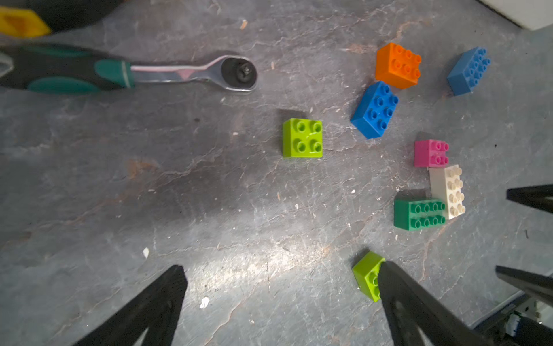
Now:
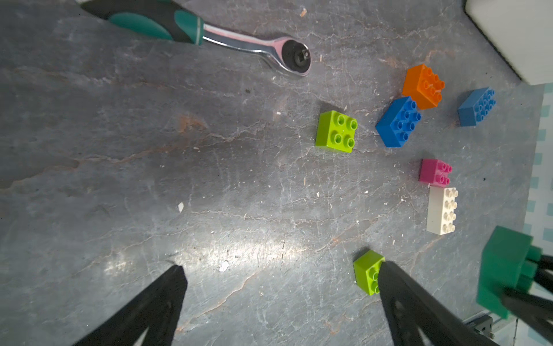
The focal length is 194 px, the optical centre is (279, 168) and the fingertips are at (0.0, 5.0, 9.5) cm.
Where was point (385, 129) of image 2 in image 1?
[360, 122]
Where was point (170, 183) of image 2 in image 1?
[131, 231]
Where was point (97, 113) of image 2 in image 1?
[41, 180]
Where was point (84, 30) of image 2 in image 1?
[12, 104]
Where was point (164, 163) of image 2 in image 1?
[120, 213]
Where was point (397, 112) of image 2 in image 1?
[370, 100]
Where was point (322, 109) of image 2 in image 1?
[284, 117]
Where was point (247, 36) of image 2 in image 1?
[181, 66]
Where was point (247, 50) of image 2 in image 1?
[182, 80]
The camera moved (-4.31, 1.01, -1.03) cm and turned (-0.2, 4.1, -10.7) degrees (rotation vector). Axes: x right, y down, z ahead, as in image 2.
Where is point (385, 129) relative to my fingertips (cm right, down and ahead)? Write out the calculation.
Match in image 1: (360, 122)
Lens distortion: small
Without the rotation = (360, 122) rotated by (0.2, -4.1, 10.7) degrees = (351, 137)
Shift in x = 351 - 385 = -34 px
Pixels from centre = 351 - 279 = 72 px
Depth = (focal length * move right - pixels from centre * move ahead) / shift = (194 * (-4.31) - 72 * (-1.03)) / (-34) = (-836.14 - (-74.16)) / (-34) = -761.98 / (-34) = 22.4 cm
Right of the camera: about 12.3 cm
Down from the camera: about -4.1 cm
Offset = (right, down, depth) - fingertips = (12.3, -4.1, 22.4) - (0.0, 5.0, 9.5) = (12.3, -9.1, 12.9) cm
Would the fingertips close on that exact spot? no
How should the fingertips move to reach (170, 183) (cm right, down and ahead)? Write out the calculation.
Match in image 1: (131, 231)
Lens distortion: small
Without the rotation = (131, 231) rotated by (0.2, -4.1, 10.7) degrees = (98, 203)
Shift in x = 98 - 170 = -72 px
Pixels from centre = 98 - 279 = -181 px
Depth = (focal length * move right - pixels from centre * move ahead) / shift = (194 * (-4.31) - (-181) * (-1.03)) / (-72) = (-836.14 - 186.43) / (-72) = -1022.57 / (-72) = 14.2 cm
Right of the camera = (x - centre x) * depth / focal length = (170 - 279) * 14.2 / 194 = -8.0 cm
Down from the camera = (y - centre y) * depth / focal length = (183 - 168) * 14.2 / 194 = 1.1 cm
Offset = (right, down, depth) - fingertips = (-8.0, 1.1, 14.2) - (0.0, 5.0, 9.5) = (-8.0, -3.9, 4.7) cm
Would the fingertips close on that exact spot? no
